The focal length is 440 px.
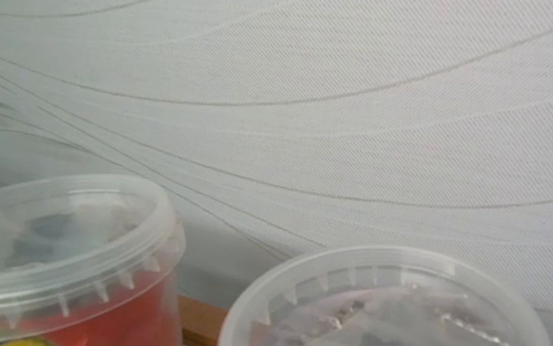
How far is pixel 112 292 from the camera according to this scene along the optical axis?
0.132 metres

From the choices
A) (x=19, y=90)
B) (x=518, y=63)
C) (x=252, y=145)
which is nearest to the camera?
(x=518, y=63)

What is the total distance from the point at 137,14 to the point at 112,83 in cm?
8.2

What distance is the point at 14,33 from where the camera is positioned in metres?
0.567

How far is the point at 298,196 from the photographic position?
0.432m

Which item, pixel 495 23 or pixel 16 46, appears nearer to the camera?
pixel 495 23

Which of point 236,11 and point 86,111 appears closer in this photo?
point 236,11

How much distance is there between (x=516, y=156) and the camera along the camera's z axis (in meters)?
0.307

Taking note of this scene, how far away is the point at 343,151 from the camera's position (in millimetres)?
392

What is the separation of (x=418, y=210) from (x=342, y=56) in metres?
0.133

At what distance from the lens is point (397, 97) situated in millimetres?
351

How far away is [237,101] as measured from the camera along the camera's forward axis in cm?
43.8

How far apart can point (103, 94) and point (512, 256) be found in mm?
441

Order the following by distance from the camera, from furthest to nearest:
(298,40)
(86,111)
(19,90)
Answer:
(19,90) → (86,111) → (298,40)

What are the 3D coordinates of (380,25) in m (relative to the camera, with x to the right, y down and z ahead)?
(0.082, -0.102, 0.343)

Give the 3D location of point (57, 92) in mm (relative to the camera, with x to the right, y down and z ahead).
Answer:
(-234, -77, 564)

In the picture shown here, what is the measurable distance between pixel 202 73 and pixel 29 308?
0.347m

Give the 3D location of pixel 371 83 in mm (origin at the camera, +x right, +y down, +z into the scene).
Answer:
(79, -66, 361)

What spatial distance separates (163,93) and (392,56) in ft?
0.792

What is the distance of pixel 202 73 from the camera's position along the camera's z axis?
45.1cm

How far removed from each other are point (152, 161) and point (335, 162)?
8.83 inches

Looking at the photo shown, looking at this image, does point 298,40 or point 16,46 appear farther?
point 16,46

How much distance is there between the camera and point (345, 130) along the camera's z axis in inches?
15.17
